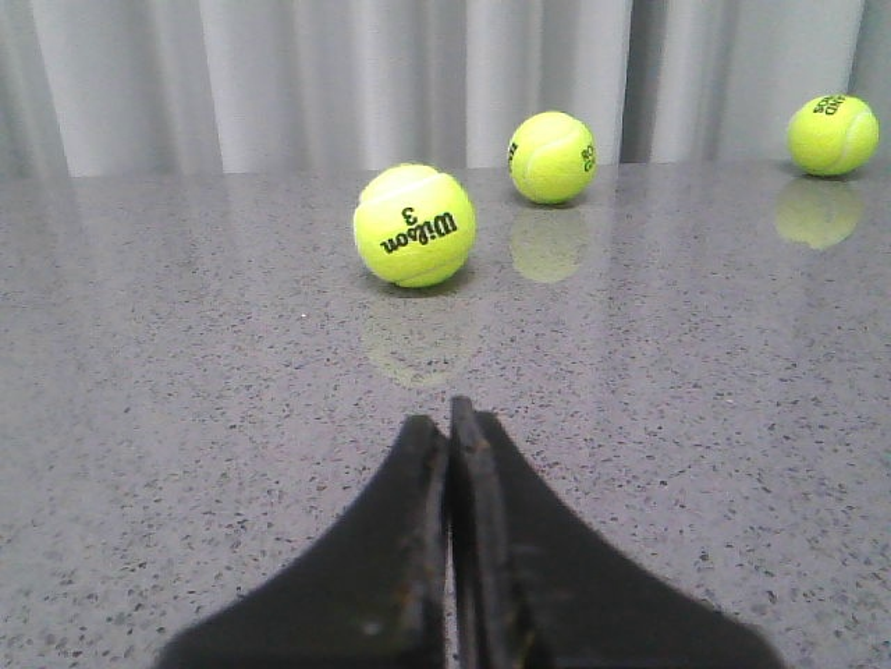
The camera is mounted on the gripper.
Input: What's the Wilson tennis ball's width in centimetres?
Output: About 6.7 cm.
